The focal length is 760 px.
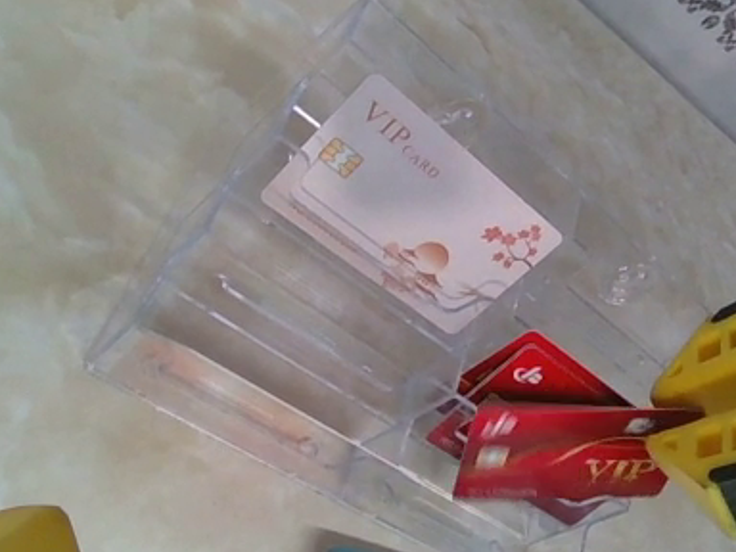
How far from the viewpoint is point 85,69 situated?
270 millimetres

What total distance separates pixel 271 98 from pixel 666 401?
0.646 feet

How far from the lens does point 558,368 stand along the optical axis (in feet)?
0.85

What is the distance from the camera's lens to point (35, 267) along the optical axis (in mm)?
237

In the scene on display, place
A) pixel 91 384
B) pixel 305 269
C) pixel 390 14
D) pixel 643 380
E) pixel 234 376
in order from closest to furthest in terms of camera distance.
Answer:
pixel 91 384, pixel 234 376, pixel 305 269, pixel 390 14, pixel 643 380

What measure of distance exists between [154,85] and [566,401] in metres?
0.19

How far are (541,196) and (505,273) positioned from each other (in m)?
0.18

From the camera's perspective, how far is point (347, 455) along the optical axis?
0.927ft

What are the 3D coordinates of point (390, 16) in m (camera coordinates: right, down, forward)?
(0.012, -0.134, 0.389)

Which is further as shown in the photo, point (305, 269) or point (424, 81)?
point (424, 81)

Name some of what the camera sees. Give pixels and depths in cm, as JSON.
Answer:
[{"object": "tray", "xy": [177, 330], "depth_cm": 25.8}]

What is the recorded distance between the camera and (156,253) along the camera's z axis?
26.3 cm

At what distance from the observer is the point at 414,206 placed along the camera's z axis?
0.789ft

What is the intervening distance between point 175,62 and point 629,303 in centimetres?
29.1

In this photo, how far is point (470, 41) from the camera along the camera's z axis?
0.43 metres

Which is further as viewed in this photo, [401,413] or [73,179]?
[401,413]

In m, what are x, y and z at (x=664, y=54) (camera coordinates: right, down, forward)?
(0.254, -0.190, 0.623)

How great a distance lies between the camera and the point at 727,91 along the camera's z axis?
656 mm
